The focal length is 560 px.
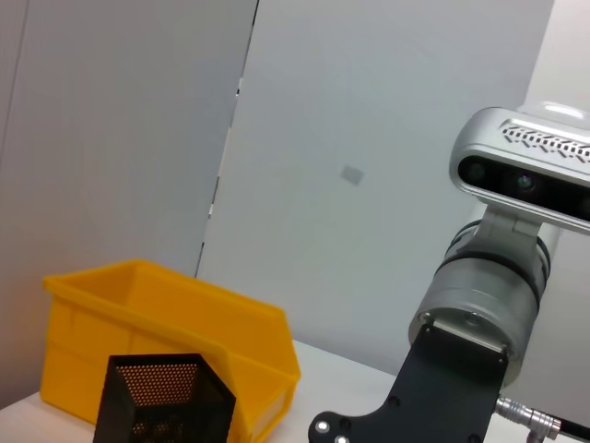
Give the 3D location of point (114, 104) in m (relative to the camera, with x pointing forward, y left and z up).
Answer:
(0.587, 0.180, 0.124)

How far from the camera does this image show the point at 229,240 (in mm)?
865

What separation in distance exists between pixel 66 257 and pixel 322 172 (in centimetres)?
38.5

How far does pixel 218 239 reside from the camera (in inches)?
34.16

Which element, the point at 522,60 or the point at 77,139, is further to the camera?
the point at 522,60

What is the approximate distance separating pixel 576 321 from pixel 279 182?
479 mm

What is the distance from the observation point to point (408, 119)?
79.6cm

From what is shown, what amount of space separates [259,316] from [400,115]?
0.38m

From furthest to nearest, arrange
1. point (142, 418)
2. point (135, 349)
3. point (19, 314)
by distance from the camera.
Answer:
point (19, 314) > point (135, 349) > point (142, 418)

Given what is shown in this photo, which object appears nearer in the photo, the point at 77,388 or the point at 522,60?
the point at 77,388

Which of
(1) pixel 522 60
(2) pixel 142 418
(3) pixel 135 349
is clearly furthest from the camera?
(1) pixel 522 60

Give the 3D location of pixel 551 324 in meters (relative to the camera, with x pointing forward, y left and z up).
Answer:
(0.834, -0.387, -0.149)

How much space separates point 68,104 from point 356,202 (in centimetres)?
43.1

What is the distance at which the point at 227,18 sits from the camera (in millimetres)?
748

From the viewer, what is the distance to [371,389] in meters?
0.73

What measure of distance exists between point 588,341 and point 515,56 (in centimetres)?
42.2

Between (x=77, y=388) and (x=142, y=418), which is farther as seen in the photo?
(x=77, y=388)

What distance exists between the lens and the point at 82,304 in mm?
486

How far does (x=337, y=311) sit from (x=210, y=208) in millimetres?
250

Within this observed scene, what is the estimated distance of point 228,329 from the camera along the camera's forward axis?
58.5cm

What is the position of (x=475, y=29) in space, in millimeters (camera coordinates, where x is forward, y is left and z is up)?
(767, -253, 262)

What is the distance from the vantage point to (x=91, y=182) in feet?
1.93

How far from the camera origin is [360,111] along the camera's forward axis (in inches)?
31.74
